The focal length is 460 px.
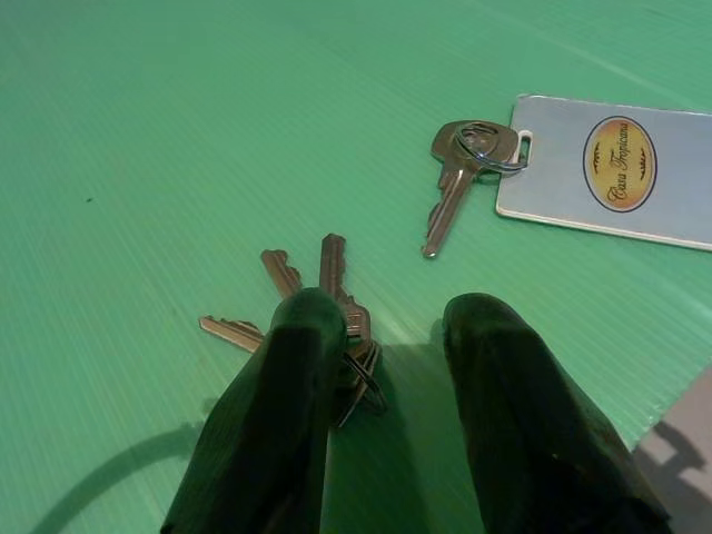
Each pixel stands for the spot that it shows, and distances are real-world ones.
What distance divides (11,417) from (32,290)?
45 millimetres

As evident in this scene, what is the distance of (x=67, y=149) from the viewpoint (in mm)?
196

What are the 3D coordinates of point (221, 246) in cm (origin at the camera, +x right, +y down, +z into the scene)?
(-4.8, -0.7, 15.6)

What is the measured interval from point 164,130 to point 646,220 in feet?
0.605

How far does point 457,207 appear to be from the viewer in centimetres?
14.7

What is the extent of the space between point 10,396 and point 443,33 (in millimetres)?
209

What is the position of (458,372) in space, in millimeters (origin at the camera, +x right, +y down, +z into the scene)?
(22, 24, 101)

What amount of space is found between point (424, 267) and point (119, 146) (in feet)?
0.467

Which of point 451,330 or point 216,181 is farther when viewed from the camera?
point 216,181

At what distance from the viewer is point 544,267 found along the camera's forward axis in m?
0.134

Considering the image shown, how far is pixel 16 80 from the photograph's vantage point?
0.228 meters

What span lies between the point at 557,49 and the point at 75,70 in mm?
226

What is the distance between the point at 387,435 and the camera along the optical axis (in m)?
0.117

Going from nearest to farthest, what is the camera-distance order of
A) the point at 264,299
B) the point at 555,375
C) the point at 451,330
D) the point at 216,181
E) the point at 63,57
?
the point at 555,375 < the point at 451,330 < the point at 264,299 < the point at 216,181 < the point at 63,57

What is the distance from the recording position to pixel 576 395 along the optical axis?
0.069 meters

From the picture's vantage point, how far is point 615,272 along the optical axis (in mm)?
131

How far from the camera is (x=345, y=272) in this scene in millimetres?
143

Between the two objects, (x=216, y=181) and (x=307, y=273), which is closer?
(x=307, y=273)

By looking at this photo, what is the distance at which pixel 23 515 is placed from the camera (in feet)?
0.403

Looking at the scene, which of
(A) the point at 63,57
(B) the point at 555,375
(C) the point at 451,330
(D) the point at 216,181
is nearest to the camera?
(B) the point at 555,375

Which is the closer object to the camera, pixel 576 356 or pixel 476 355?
pixel 476 355

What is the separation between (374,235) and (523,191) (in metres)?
0.050

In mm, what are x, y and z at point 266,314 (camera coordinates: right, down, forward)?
(-29, 15, 140)
